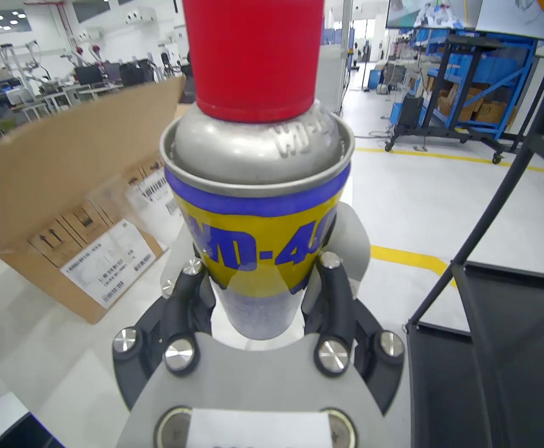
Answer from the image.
### Determine whether the spray can at x=259, y=211 is positioned farther from the camera than pixel x=62, y=403. (yes/no)
no

### From where this photo was taken, how far away is pixel x=104, y=295? Reply in plain English.
The range from the camera to pixel x=104, y=295 is 27.0 centimetres.

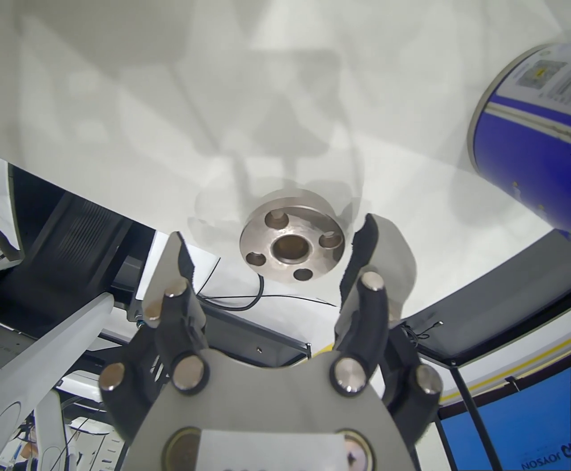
### From where this photo was taken, how far away is pixel x=105, y=282? Reply in plain English.
The range from the camera to pixel x=105, y=282 is 49.1 centimetres.

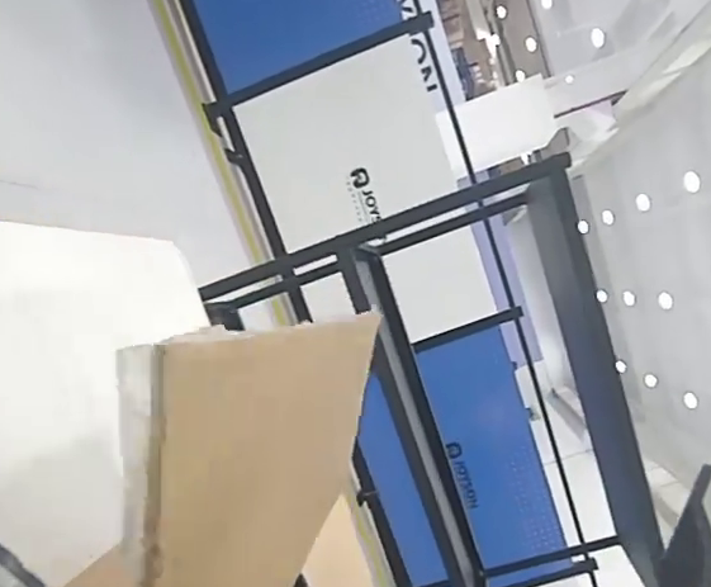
### From where this photo was taken, how far away is pixel x=666, y=318? Reply in plain English.
The range from the camera to pixel x=666, y=318 is 621.4 centimetres.

